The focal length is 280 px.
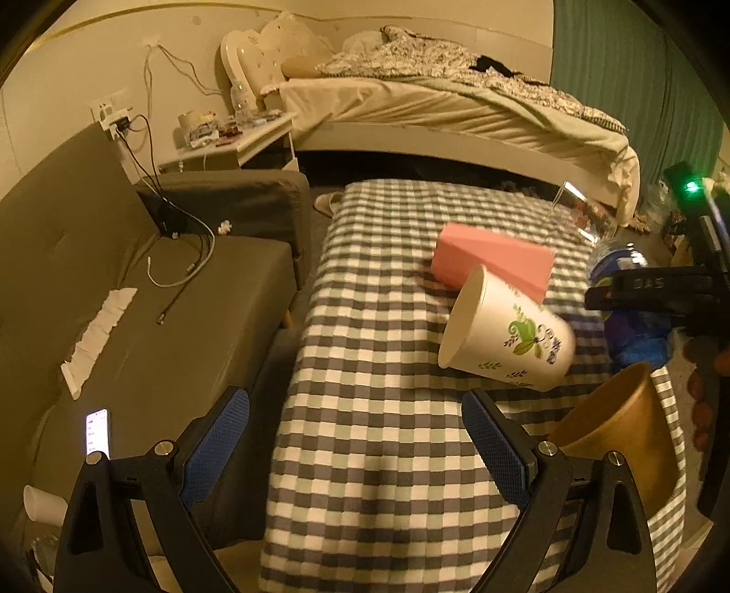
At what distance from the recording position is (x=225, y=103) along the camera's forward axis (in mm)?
975

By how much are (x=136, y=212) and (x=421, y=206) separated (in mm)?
782

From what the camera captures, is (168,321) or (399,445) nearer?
(399,445)

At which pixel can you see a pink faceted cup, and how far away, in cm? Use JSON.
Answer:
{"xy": [495, 260], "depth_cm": 18.8}

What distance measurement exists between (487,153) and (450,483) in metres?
1.29

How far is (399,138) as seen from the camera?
1.05 metres

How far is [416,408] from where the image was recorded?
6.88 inches

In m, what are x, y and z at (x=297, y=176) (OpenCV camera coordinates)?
(-0.130, -0.308, 0.577)

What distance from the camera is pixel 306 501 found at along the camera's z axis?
139mm

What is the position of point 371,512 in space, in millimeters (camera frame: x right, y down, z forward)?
(10, 118, 135)

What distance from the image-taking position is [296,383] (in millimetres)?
190

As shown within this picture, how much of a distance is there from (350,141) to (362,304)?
3.843 feet

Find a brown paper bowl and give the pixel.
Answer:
(616, 429)

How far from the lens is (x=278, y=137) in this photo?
935mm

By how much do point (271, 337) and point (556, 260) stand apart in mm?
558

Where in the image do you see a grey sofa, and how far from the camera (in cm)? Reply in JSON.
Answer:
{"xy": [164, 353], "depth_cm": 44.4}

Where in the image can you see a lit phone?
(97, 431)

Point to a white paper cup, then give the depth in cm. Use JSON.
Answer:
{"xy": [507, 331], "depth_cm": 14.1}

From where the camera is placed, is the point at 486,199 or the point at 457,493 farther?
the point at 486,199

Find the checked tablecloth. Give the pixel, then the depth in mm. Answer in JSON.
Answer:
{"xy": [379, 438], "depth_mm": 164}

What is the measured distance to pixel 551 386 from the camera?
0.15 m

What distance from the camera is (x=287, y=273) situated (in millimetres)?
663

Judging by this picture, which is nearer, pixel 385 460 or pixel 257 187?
pixel 385 460
